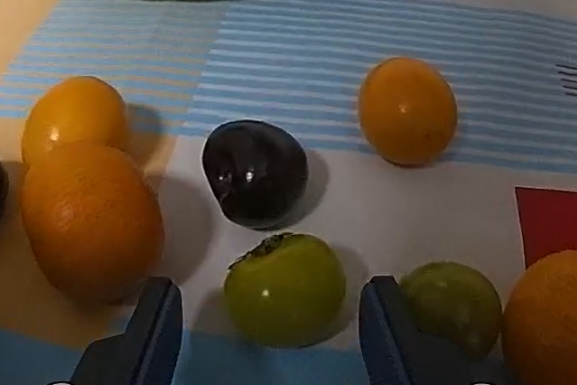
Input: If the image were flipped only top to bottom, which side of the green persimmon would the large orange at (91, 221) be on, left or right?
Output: left
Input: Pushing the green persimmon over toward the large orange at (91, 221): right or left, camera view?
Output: left
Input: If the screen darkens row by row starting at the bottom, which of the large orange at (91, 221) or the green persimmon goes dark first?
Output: the green persimmon
